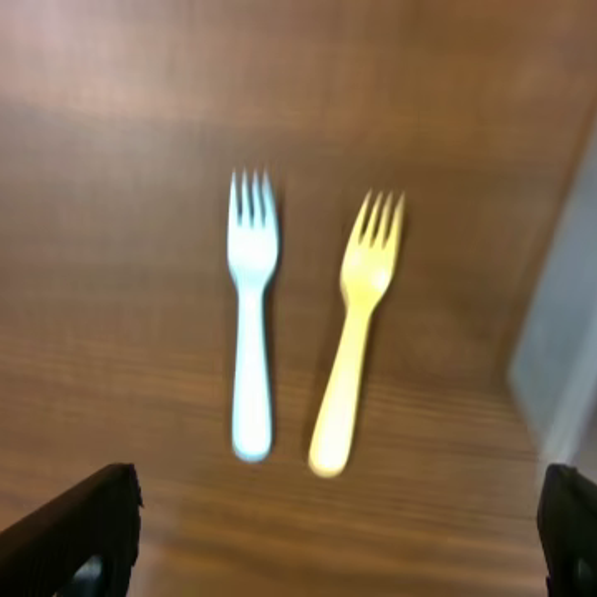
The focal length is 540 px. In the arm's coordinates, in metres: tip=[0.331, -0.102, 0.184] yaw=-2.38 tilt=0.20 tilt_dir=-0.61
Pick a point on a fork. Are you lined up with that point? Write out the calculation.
Fork: at (368, 262)
Where the gripper would land: (356, 272)
Offset right in the image ~ 0.006 m
Offset up in the image ~ 0.005 m
Image right, in the arm's axes = (cos(yaw), sin(yaw)) = (cos(-2.38), sin(-2.38)) = (-0.724, -0.690)
Image up, in the arm's axes = (-sin(yaw), cos(yaw)) = (0.690, -0.724)
Move = offset right * image right + offset up * image up = 0.006 * (-0.724, -0.690) + 0.005 * (0.690, -0.724) = (-0.001, -0.008) m
Goal = tip + move = (0.331, -0.102) + (-0.001, -0.008) = (0.330, -0.110) m
Distance to move = sqrt((-0.001)**2 + (-0.008)**2) = 0.008 m
Lined up (within 0.02 m)? 0.008 < 0.02, so yes
